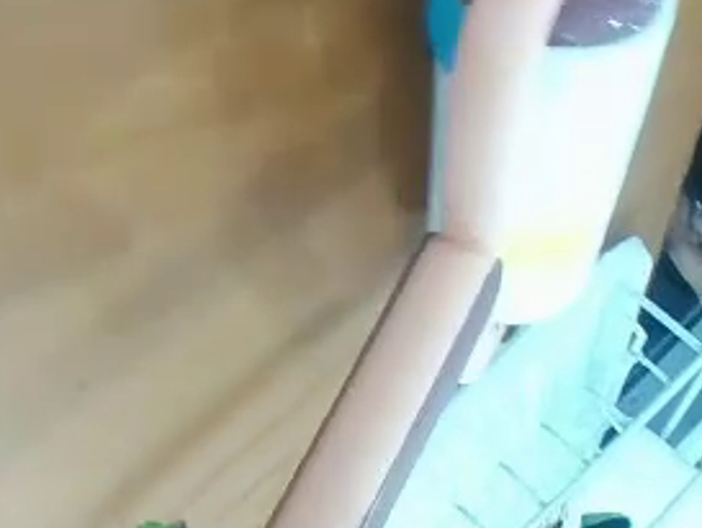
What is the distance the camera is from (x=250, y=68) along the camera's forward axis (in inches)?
6.75

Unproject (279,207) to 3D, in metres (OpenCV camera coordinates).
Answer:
(-0.016, -0.013, 0.212)

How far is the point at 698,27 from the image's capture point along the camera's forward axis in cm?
31.7

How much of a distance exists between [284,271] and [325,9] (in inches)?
3.05

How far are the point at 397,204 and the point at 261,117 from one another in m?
0.074

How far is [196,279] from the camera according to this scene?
0.208m

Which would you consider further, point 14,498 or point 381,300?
point 381,300

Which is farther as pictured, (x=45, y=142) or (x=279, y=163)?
(x=279, y=163)

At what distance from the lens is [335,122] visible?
0.203m

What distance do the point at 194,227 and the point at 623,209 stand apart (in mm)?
253

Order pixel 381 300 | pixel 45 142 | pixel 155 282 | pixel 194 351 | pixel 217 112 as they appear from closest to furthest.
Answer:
pixel 45 142
pixel 217 112
pixel 155 282
pixel 194 351
pixel 381 300

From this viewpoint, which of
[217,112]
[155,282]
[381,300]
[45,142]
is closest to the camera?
[45,142]

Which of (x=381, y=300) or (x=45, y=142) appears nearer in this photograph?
(x=45, y=142)

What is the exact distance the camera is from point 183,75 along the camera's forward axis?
0.161 metres

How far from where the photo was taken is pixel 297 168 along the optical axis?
205 mm

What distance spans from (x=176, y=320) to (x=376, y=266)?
7.3 cm

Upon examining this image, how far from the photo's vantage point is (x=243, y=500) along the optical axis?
0.319 metres

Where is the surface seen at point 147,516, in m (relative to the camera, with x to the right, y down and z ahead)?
(-0.063, 0.077, 0.274)

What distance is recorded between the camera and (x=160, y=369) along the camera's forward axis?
22.2cm

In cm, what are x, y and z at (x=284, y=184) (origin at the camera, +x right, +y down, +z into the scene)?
(-1.5, -1.8, 20.6)

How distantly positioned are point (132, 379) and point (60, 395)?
0.021 metres

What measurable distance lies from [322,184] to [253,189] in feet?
0.077

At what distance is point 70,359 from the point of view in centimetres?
19.4
